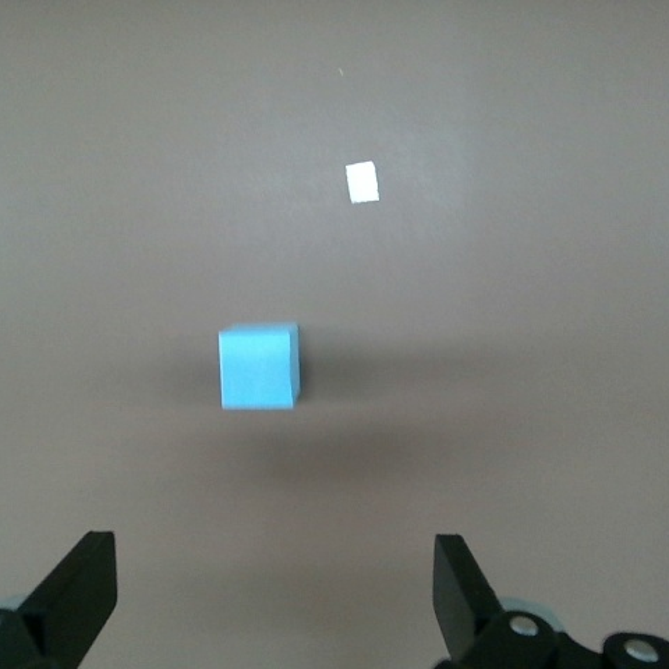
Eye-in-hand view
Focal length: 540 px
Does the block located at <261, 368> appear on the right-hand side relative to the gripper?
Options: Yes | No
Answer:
No
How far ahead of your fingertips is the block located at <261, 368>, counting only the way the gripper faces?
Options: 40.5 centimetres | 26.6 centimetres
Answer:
26.6 centimetres
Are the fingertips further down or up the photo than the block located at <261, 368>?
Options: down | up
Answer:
down
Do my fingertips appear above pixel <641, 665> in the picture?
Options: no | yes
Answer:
yes
